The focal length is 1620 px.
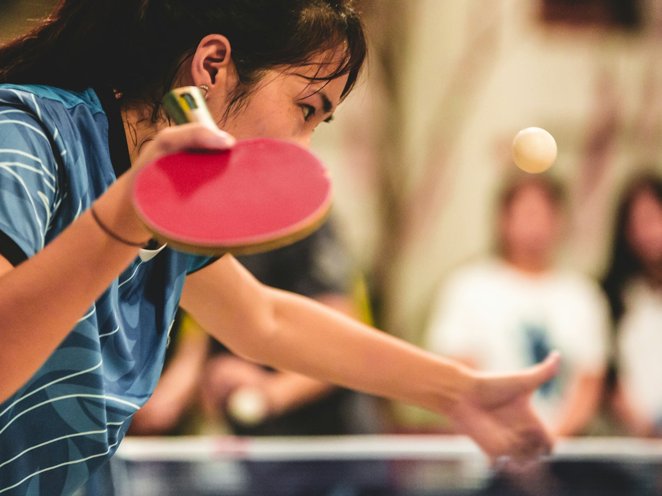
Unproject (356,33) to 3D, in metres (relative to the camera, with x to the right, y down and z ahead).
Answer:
(0.04, -0.31, 2.38)

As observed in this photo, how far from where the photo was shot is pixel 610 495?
454 cm

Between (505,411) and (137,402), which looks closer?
(137,402)

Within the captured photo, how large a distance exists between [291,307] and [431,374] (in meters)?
0.29

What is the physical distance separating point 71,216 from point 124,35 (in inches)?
13.9

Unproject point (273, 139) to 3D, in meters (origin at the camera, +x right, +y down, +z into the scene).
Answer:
(-0.06, -0.12, 1.82)

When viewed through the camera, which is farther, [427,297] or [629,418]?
[427,297]

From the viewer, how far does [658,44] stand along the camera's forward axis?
32.9 ft

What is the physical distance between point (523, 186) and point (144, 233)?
645cm

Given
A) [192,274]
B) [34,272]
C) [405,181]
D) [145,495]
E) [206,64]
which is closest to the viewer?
[34,272]

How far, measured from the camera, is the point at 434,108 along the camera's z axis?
10114mm

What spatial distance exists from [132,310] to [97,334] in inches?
13.2

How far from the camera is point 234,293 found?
3.00 m

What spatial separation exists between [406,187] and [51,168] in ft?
27.0

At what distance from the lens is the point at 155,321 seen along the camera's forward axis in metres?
2.60

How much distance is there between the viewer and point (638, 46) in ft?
32.9

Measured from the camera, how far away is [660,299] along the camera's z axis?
7.75 m

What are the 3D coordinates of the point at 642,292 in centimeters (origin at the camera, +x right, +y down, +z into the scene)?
(148, 21, 779)

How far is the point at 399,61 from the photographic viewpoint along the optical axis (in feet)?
33.0

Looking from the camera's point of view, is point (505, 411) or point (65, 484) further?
point (505, 411)

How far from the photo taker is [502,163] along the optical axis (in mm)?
9995

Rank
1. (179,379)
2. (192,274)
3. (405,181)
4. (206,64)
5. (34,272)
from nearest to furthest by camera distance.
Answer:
(34,272)
(206,64)
(192,274)
(179,379)
(405,181)

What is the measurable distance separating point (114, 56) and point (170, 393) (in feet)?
15.1
